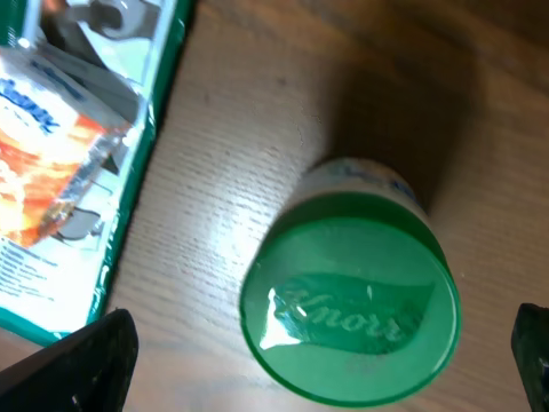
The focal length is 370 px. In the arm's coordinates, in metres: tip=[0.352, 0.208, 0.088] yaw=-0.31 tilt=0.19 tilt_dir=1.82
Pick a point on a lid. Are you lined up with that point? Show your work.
Lid: pixel (350, 313)
Going straight down, the gripper lands at: (322, 310)
Error right in the image ≈ 0.008 m
Error up in the image ≈ -0.001 m
Image right, in the arm's axes = (cos(yaw), sin(yaw)) = (cos(-0.31), sin(-0.31)) = (0.952, -0.305)
Image up, in the arm's axes = (-sin(yaw), cos(yaw)) = (0.305, 0.952)
Move = error right · image right + error up · image up = 0.008 · (0.952, -0.305) + (-0.001) · (0.305, 0.952) = (0.007, -0.003) m
New position = tip + move = (0.352, 0.208) + (0.007, -0.003) = (0.359, 0.205) m
Distance to move = √(0.007² + (-0.003)²) = 0.008 m
Lined up (within 0.02 m)? 0.008 < 0.02, so yes
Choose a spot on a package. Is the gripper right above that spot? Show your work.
Package: pixel (40, 133)
Going straight down, the gripper lands at: (322, 310)
Error right in the image ≈ -0.120 m
Error up in the image ≈ 0.046 m
Image right, in the arm's axes = (cos(yaw), sin(yaw)) = (cos(-0.31), sin(-0.31)) = (0.952, -0.305)
Image up, in the arm's axes = (-sin(yaw), cos(yaw)) = (0.305, 0.952)
Move = error right · image right + error up · image up = -0.120 · (0.952, -0.305) + 0.046 · (0.305, 0.952) = (-0.100, 0.080) m
New position = tip + move = (0.352, 0.208) + (-0.100, 0.080) = (0.252, 0.288) m
Distance to move = √((-0.100)² + 0.080²) = 0.128 m
Lined up (within 0.02 m)? 0.128 ≥ 0.02, so no
